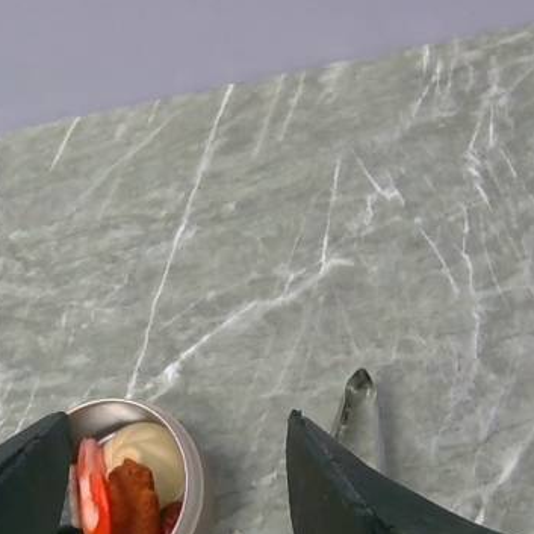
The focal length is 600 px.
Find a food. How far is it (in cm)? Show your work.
Pixel: (135, 533)
Opposite edges: (111, 517), (161, 519)
Size in the image = sqrt((161 - 111)^2 + (519 - 517)^2) = 50 px
True size: about 2.9 cm
Distance = focal length * true size / size in the image = 600 * 2.9 / 50 = 34.8 cm
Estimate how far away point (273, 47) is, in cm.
49.0
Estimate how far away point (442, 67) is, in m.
0.462
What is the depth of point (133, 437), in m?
0.368
